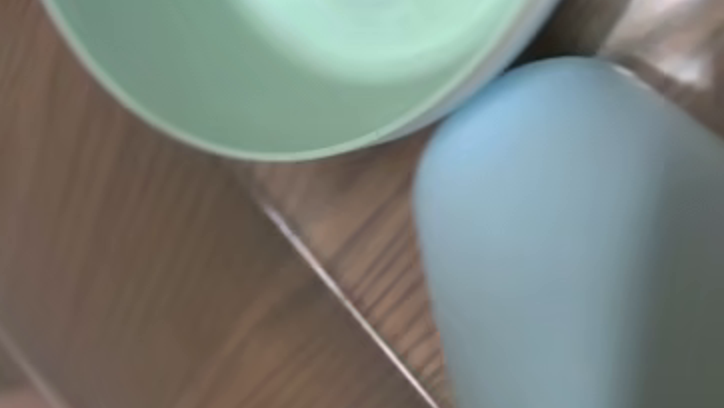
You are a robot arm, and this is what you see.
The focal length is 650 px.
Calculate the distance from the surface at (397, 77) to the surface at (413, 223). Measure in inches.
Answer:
~2 inches
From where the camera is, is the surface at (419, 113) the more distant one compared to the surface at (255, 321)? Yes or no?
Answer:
no
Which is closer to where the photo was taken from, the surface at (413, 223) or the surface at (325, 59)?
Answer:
the surface at (325, 59)
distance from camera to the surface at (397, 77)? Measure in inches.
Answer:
~6 inches
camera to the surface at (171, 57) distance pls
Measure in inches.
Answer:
~6 inches
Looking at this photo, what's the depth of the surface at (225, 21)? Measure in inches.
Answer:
~6 inches
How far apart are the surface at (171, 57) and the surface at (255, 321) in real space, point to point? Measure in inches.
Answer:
~4 inches
